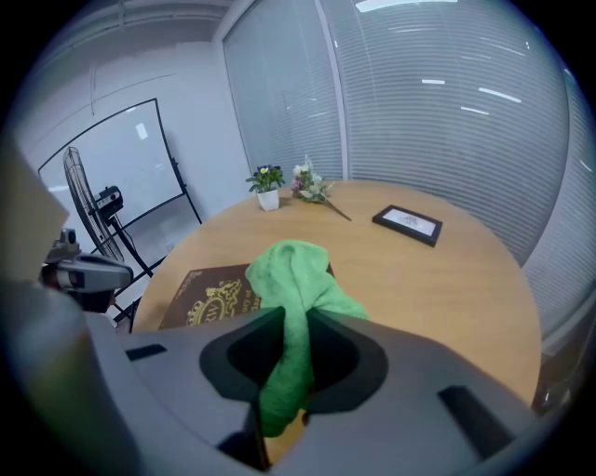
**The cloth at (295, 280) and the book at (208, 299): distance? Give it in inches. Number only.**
4.8

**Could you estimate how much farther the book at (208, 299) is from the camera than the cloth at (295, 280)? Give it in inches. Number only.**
1.4

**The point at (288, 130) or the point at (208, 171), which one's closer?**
point at (288, 130)

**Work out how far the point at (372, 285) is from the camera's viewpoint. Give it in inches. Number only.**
7.4

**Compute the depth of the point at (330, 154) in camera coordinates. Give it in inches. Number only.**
28.7

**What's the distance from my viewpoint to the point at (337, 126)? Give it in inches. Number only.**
24.0

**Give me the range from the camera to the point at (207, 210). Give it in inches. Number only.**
51.3

